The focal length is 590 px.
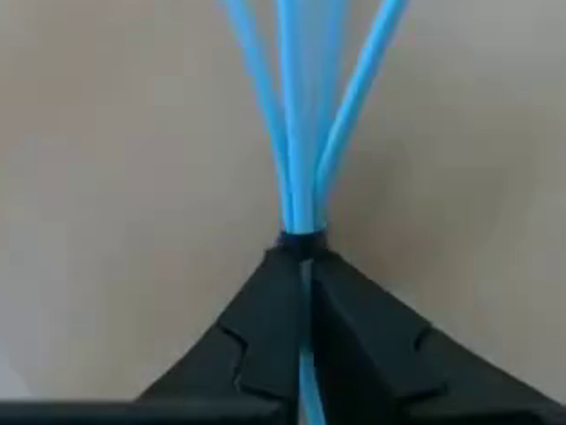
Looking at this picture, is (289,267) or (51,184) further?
(51,184)

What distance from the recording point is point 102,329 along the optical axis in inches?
4.75

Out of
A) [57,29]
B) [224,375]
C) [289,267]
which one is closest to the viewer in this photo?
[224,375]

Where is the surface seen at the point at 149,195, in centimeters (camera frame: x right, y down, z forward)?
(-2.7, -0.4, 11.7)

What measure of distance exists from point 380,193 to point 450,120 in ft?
0.063

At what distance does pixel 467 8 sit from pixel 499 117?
0.071 feet

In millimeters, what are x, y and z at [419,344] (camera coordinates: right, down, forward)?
(16, 15, 70)

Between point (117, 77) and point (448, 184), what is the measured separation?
6.9cm

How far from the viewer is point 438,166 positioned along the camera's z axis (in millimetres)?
115

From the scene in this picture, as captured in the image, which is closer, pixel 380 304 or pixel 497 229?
pixel 380 304

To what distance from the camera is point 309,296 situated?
0.287ft

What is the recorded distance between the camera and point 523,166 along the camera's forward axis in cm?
11.5

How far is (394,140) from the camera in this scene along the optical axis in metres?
0.115

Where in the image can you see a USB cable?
[292,98]

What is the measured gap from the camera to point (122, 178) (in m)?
0.117

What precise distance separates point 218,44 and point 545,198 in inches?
2.74

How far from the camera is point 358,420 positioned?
7.0 cm

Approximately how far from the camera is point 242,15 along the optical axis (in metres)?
0.112
